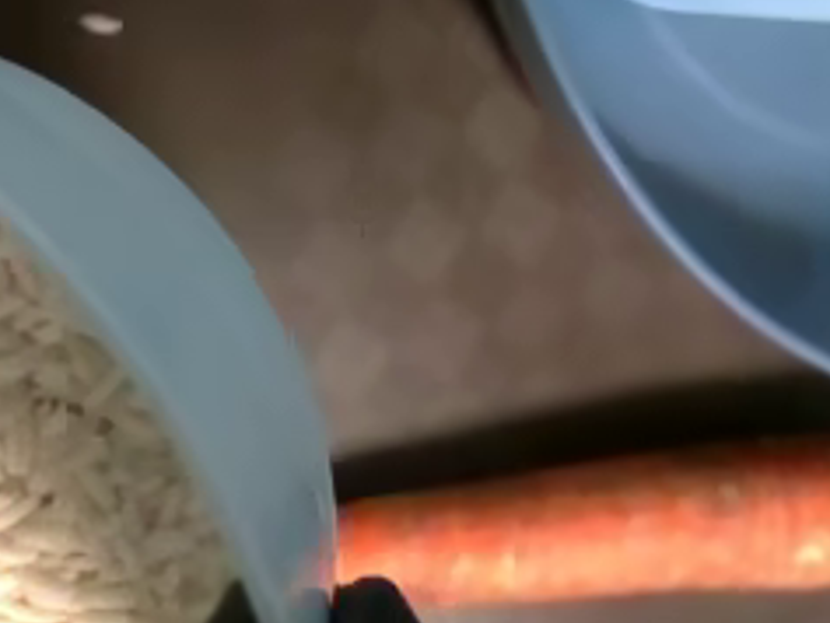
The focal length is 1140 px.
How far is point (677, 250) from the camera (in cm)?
16.1
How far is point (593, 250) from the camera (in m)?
0.213
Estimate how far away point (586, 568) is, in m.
0.193
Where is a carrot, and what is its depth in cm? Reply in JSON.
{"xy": [817, 512], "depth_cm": 19.8}
